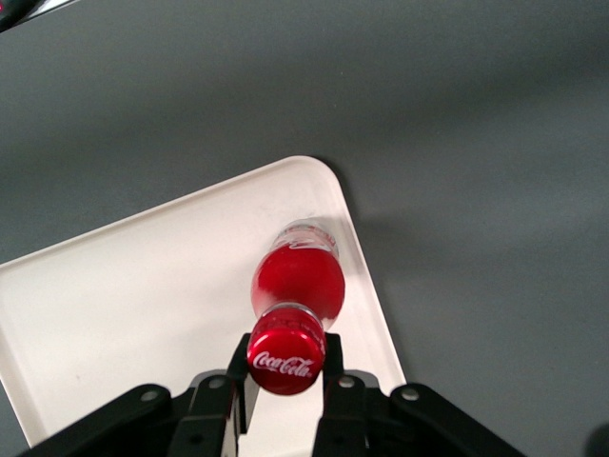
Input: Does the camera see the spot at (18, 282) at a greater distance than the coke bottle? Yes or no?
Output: Yes
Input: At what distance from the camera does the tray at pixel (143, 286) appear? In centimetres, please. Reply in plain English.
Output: I'd estimate 33.2 cm.
